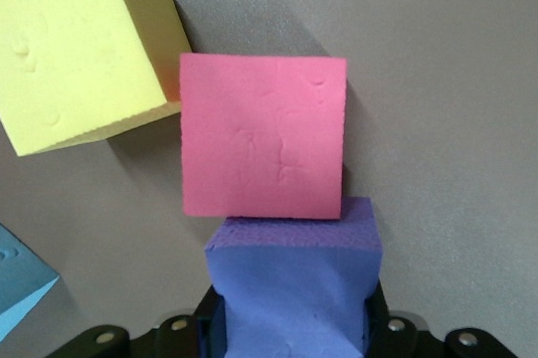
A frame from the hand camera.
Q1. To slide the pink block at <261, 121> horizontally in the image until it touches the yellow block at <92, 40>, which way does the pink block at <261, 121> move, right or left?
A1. left

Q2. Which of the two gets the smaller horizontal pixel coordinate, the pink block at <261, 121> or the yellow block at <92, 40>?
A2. the yellow block

